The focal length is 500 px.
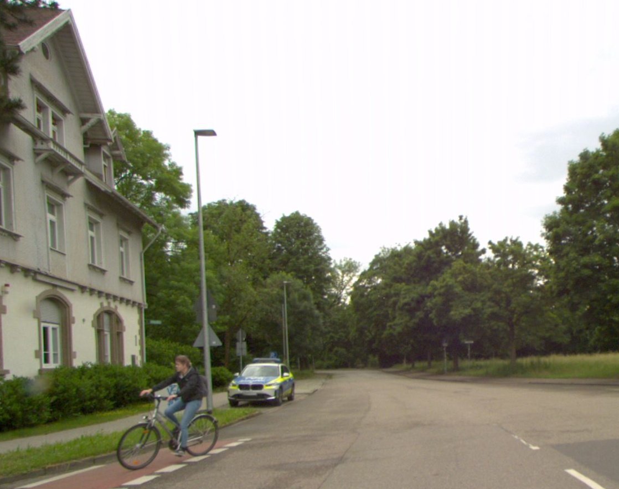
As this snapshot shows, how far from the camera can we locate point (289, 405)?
20698mm

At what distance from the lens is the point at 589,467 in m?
5.73

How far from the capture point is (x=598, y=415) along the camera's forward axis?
33.4 ft

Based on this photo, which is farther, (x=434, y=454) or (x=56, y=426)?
(x=56, y=426)

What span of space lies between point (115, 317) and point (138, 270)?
11.8ft

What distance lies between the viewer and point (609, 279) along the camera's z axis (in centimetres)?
2016

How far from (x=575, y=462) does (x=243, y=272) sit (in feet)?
114

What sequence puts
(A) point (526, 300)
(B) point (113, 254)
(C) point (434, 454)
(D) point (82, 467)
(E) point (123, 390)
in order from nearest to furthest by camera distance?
(C) point (434, 454) < (D) point (82, 467) < (E) point (123, 390) < (B) point (113, 254) < (A) point (526, 300)

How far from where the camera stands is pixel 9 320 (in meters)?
18.5

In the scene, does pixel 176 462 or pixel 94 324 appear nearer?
pixel 176 462

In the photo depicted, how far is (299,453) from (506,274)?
80.5ft

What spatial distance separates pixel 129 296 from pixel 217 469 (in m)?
20.3

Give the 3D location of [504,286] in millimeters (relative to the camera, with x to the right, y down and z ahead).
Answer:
(12928, 2346, 32054)

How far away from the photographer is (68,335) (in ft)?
71.1

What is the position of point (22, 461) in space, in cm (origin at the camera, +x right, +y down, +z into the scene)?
(-469, 375, 976)

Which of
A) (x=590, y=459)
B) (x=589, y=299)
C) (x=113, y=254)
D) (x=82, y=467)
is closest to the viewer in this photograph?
(x=590, y=459)

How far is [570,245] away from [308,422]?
15.2m

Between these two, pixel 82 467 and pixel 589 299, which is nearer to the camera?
pixel 82 467

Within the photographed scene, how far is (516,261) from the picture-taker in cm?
2982

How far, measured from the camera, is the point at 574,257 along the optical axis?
20837 mm

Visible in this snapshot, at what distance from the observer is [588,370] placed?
89.9ft

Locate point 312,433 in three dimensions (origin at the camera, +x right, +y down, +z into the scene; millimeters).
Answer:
(61, 4263, 11448)

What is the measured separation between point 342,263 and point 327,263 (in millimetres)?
12769
